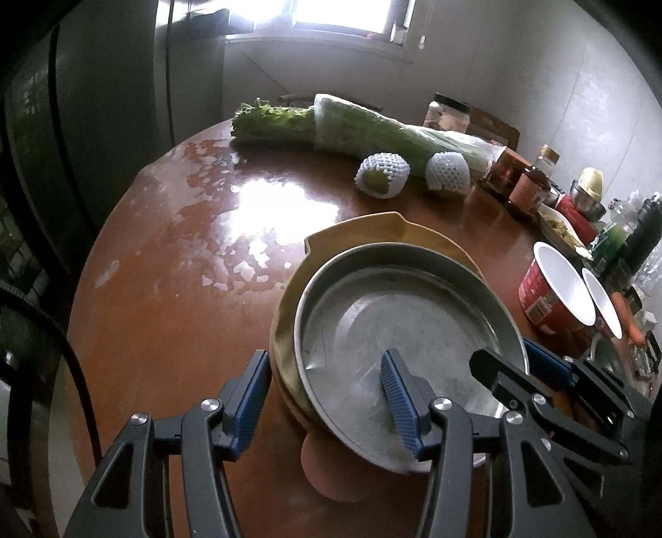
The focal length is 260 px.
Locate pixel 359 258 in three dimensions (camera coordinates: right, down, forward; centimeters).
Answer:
(1.8, -1.8, 15.1)

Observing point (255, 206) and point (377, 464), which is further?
point (255, 206)

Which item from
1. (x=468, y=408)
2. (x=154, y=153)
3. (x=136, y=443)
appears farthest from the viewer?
(x=154, y=153)

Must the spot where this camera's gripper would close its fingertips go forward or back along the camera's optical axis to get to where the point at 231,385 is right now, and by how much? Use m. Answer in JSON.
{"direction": "back", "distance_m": 0.042}

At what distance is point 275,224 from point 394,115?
4.114ft

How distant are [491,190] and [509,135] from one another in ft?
3.445

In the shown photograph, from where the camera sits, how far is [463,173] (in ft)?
0.889

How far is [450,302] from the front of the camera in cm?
16.0

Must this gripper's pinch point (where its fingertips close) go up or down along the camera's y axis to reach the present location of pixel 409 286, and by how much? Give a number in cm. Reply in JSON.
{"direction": "up", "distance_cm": 3.6}

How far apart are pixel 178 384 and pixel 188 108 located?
3.115 ft

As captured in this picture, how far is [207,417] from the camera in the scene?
0.068 m

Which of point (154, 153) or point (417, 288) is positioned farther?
point (154, 153)

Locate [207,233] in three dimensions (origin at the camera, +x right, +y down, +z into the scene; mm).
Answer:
(-107, -49, 202)

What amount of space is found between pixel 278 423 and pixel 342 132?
13.16 inches

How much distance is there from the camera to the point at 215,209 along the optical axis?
224 millimetres

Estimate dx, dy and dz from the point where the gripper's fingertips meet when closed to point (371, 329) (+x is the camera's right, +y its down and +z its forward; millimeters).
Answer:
(24, -12, 11)

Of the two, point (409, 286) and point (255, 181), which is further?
point (255, 181)

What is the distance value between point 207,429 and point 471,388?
0.450ft

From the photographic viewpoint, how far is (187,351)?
13.8cm

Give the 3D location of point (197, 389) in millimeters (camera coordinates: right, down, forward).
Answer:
(-76, 58, 125)

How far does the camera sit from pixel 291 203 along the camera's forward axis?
0.245 meters

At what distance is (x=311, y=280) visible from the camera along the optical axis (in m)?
0.128

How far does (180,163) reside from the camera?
11.07 inches

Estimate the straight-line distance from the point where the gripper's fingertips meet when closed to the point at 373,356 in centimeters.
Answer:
2.4

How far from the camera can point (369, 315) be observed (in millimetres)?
146

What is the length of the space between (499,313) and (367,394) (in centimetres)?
10.4

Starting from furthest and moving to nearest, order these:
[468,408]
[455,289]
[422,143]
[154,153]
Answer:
1. [154,153]
2. [422,143]
3. [455,289]
4. [468,408]
